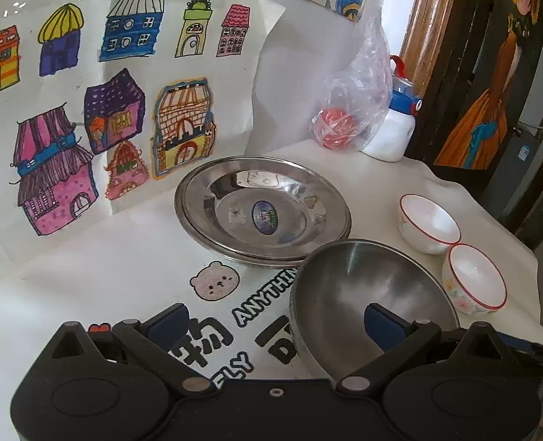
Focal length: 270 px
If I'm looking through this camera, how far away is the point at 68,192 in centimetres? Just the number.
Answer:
19.5
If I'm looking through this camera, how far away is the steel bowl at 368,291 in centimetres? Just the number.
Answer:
18.9
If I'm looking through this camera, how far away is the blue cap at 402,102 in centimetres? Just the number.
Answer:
40.0
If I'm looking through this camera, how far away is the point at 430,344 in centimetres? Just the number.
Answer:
7.1
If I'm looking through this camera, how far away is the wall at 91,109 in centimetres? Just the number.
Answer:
17.5
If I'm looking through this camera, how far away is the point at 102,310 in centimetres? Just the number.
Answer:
16.7
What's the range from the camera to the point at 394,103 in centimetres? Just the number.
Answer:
40.4
